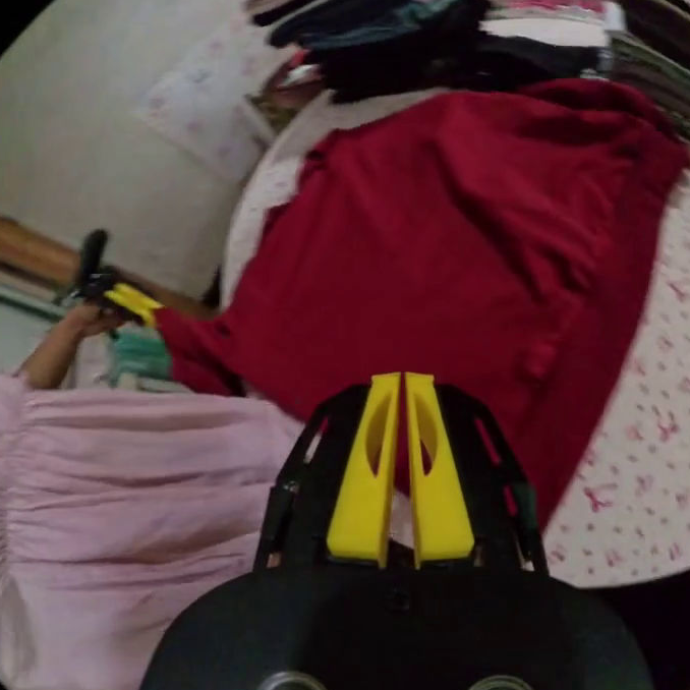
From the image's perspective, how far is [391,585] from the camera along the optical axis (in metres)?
0.04

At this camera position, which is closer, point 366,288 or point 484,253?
point 484,253

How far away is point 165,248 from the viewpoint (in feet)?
5.63

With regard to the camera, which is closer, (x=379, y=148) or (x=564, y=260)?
(x=564, y=260)

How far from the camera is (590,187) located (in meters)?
0.22

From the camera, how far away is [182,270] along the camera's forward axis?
73.35 inches

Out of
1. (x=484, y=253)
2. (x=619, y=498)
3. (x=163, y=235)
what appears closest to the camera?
(x=619, y=498)

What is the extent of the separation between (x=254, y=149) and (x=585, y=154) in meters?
2.03

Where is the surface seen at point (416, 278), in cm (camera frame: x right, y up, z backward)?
(8.0, 7.8, -31.6)

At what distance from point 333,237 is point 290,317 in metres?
0.13

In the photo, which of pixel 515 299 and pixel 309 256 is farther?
pixel 309 256

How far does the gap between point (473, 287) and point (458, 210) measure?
114 mm

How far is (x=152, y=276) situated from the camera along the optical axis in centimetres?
174.9

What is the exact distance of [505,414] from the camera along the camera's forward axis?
22.3cm

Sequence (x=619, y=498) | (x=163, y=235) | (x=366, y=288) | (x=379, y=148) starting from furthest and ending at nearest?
1. (x=163, y=235)
2. (x=379, y=148)
3. (x=366, y=288)
4. (x=619, y=498)

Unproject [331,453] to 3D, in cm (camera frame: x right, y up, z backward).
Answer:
(-0.5, -3.2, -8.1)

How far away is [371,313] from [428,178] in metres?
0.22

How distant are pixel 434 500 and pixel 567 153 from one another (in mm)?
438

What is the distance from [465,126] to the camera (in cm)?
35.5

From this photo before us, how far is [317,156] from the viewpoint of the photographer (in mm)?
515

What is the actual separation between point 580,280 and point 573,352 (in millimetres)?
76

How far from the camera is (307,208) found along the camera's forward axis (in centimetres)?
45.9

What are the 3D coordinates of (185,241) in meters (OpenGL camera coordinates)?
(-1.102, 0.714, -1.773)
